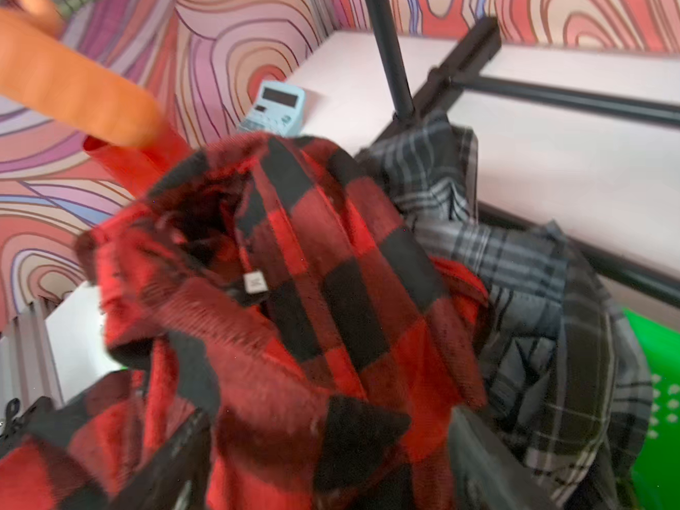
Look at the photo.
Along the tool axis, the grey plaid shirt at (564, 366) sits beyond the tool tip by 0.044 m.
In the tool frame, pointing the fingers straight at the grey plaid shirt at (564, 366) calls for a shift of 0.091 m to the right and 0.025 m down.
